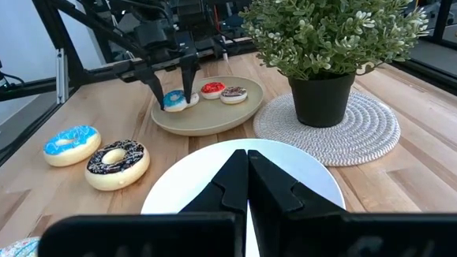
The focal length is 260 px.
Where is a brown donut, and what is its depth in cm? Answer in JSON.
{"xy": [233, 92], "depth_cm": 48.1}
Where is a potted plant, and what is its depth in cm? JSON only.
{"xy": [324, 27], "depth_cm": 25.7}
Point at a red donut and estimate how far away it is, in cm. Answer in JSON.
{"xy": [213, 89], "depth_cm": 50.2}
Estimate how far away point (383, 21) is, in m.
0.256
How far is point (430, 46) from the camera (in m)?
3.340
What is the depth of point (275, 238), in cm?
6.6
